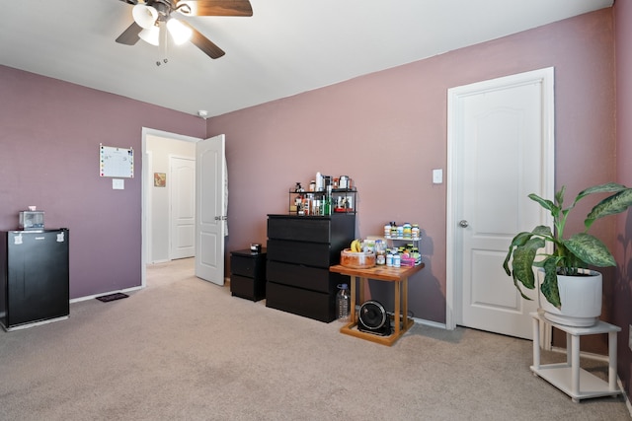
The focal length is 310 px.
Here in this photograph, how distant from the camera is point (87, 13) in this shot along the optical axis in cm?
217

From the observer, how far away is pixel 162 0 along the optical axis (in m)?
1.85

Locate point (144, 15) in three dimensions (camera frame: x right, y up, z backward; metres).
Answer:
(-1.02, 1.16, -1.85)

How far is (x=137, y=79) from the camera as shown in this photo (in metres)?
3.33

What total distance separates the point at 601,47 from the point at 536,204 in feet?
3.74

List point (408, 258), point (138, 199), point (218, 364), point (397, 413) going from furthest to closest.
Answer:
point (138, 199) → point (408, 258) → point (218, 364) → point (397, 413)

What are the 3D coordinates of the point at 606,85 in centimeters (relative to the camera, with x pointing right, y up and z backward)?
(199, 86, -214)

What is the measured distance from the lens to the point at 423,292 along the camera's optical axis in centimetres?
285

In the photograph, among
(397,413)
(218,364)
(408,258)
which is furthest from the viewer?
(408,258)

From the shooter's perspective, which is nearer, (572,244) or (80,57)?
(572,244)

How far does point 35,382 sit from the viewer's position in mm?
1870

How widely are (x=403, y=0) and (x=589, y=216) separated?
5.65ft

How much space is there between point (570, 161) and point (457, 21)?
1.30m

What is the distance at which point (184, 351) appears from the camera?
7.49 ft

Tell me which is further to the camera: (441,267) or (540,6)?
(441,267)

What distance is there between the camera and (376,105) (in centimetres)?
309

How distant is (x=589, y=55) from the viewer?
219 cm

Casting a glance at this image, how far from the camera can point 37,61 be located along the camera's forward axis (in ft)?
9.55

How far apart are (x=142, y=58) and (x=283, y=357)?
2.88 m

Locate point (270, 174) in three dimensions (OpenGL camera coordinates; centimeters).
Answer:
(-59, 47, -402)

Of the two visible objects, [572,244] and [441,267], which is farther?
[441,267]

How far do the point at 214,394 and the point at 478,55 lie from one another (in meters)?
3.14

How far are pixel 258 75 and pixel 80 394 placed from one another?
9.63ft
